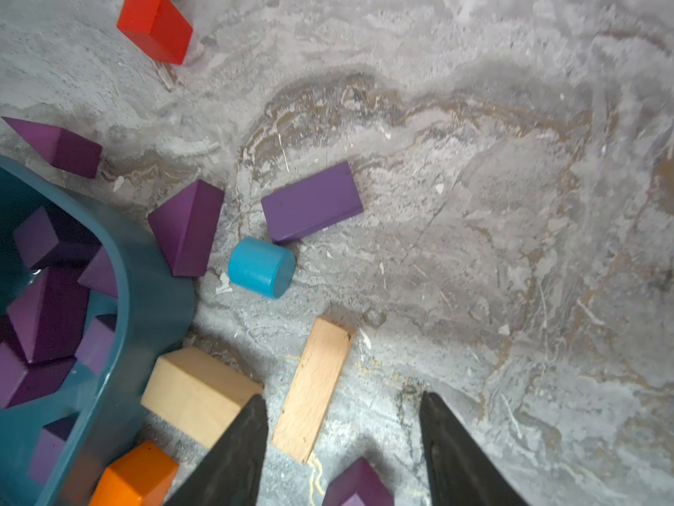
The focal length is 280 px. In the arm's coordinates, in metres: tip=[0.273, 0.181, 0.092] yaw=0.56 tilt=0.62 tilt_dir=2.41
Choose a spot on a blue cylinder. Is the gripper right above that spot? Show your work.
Blue cylinder: pixel (260, 262)
Where the gripper would land: (374, 355)
Gap right in the picture ≈ -0.062 m
Gap up in the picture ≈ 0.052 m
Picture right, in the arm's axes = (cos(yaw), sin(yaw)) = (cos(0.56), sin(0.56)) = (0.847, 0.531)
Picture up, in the arm's axes = (-sin(yaw), cos(yaw)) = (-0.531, 0.847)
Move = gap right · picture right + gap up · picture up = -0.062 · (0.847, 0.531) + 0.052 · (-0.531, 0.847) = (-0.080, 0.011) m
Goal = tip + move = (0.273, 0.181) + (-0.080, 0.011) = (0.193, 0.192) m
Distance to move = √((-0.080)² + 0.011²) = 0.081 m
Lined up (within 0.02 m)? 0.081 ≥ 0.02, so no
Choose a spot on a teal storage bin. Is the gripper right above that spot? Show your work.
Teal storage bin: pixel (154, 304)
Where the gripper would land: (374, 355)
Gap right in the picture ≈ -0.118 m
Gap up in the picture ≈ 0.029 m
Picture right, in the arm's axes = (cos(yaw), sin(yaw)) = (cos(0.56), sin(0.56)) = (0.847, 0.531)
Picture up, in the arm's axes = (-sin(yaw), cos(yaw)) = (-0.531, 0.847)
Move = gap right · picture right + gap up · picture up = -0.118 · (0.847, 0.531) + 0.029 · (-0.531, 0.847) = (-0.115, -0.038) m
Goal = tip + move = (0.273, 0.181) + (-0.115, -0.038) = (0.158, 0.143) m
Distance to move = √((-0.115)² + (-0.038)²) = 0.121 m
Lined up (within 0.02 m)? 0.121 ≥ 0.02, so no
